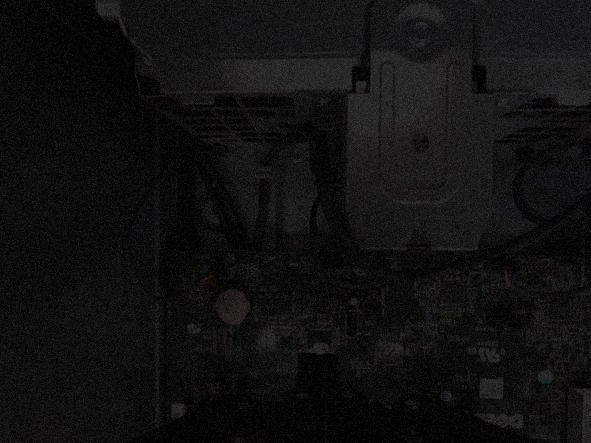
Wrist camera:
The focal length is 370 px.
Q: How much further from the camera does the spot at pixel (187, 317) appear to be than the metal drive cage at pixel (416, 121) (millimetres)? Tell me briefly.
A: Close to 89 mm.
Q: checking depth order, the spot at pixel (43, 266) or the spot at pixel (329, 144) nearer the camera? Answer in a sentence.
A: The spot at pixel (43, 266) is nearer.
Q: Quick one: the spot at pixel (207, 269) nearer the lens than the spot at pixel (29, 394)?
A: No
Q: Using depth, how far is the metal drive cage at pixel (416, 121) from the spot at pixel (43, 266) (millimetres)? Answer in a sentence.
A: They're about 130 mm apart.
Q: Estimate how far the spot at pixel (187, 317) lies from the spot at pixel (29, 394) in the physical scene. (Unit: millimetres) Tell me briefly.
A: Straight line: 101 mm.
